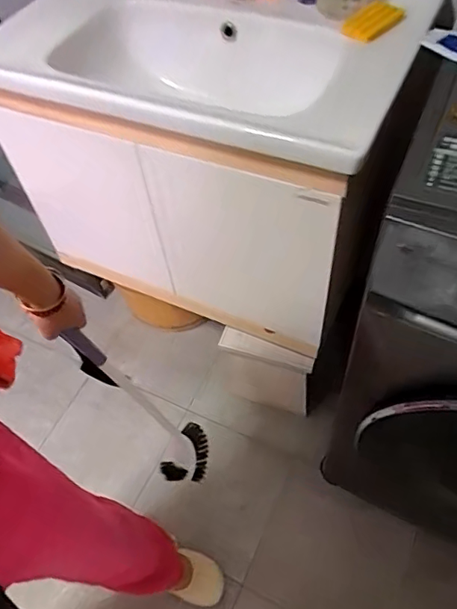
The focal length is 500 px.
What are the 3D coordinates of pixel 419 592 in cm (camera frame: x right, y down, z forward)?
(39.8, 60.0, 105.6)

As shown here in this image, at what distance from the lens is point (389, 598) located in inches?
41.70

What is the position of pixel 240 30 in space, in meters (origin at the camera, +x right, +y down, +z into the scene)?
(0.021, -0.512, 0.937)

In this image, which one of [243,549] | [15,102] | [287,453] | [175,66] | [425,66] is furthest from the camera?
[287,453]

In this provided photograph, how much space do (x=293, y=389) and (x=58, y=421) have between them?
2.182 ft

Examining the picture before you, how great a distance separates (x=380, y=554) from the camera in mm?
1097

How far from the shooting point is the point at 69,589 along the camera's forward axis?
112.5cm

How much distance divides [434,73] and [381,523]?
2.989ft

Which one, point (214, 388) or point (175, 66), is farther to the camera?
point (214, 388)

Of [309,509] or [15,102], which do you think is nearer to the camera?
[15,102]

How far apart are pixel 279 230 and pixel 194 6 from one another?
18.98 inches

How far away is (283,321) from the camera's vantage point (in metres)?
1.000

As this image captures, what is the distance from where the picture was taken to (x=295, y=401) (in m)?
1.253

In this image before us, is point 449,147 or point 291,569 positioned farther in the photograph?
point 291,569

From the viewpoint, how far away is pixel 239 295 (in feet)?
3.310

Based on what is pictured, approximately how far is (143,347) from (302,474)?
1.831ft

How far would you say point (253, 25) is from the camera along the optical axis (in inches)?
35.87

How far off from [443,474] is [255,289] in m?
0.454

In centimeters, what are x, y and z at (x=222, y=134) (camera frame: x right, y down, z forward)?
(-0.8, -22.9, 67.5)

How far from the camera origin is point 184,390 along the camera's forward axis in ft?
4.500

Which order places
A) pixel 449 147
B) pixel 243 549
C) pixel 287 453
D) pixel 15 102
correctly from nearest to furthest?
pixel 449 147 < pixel 15 102 < pixel 243 549 < pixel 287 453

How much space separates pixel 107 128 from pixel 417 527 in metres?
1.026

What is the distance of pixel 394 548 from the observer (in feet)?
3.602
